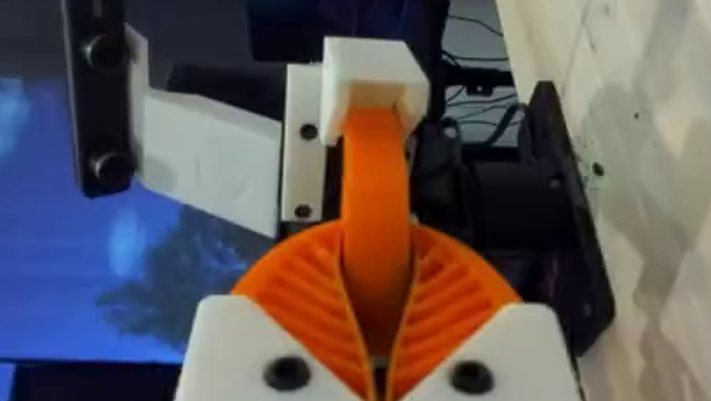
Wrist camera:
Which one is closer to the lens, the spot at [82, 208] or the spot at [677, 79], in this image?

The spot at [677, 79]

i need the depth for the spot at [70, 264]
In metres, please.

2.56 m

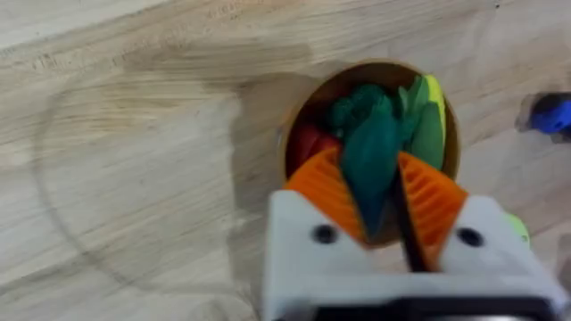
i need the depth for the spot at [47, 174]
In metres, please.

0.29 m

